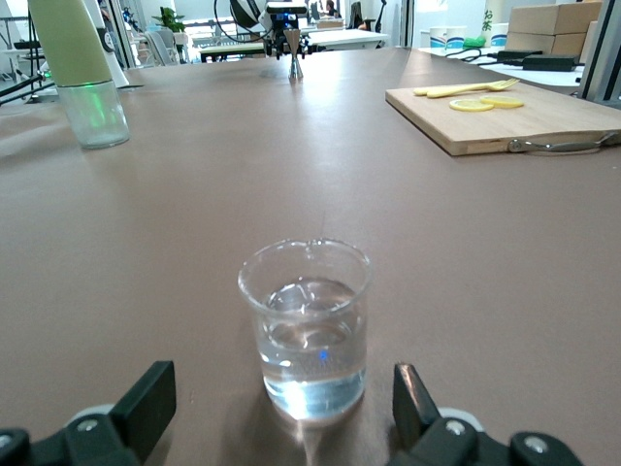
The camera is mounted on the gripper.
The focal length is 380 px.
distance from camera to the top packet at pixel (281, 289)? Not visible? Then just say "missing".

missing

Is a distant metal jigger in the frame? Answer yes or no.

yes

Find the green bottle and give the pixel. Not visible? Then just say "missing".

(78, 68)

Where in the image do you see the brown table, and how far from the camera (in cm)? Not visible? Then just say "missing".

(485, 252), 24.3 cm

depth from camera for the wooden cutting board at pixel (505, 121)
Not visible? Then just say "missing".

~44.4 cm

